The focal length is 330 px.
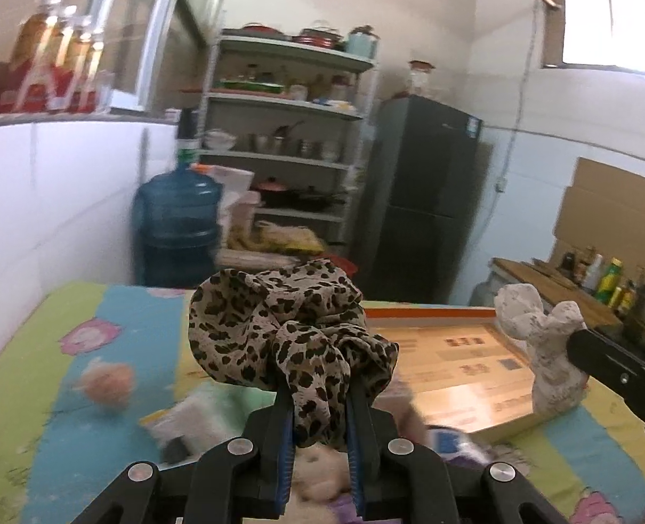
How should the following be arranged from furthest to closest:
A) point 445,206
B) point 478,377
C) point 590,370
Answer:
point 445,206, point 478,377, point 590,370

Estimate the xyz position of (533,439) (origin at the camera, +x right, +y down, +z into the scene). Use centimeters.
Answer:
(23.8, 19.1, 27.2)

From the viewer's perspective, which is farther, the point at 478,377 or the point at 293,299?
the point at 478,377

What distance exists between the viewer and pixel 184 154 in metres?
0.899

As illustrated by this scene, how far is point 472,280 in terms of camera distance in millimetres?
2175

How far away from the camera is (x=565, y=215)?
1411 mm

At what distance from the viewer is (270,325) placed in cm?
12.6

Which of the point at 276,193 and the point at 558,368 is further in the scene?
the point at 276,193

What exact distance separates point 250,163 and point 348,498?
2.166 meters

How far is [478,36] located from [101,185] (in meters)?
2.860

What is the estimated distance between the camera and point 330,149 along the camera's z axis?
2.204 metres

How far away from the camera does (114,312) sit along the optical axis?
37.1 centimetres

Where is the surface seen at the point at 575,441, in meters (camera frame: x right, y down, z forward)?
(0.311, 0.207, 0.265)

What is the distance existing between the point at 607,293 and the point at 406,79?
6.518 feet

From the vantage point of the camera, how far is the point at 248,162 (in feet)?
6.908

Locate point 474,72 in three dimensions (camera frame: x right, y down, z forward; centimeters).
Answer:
(121.0, -157.0, 214.4)

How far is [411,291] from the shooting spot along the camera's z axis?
226.3 cm

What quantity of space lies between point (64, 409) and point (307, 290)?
0.271m

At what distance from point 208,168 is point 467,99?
211.4 cm

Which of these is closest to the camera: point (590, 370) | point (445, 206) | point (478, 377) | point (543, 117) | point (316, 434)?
point (316, 434)

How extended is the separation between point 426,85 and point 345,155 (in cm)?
80.3

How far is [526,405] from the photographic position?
0.324 meters

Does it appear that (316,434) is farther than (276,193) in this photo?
No
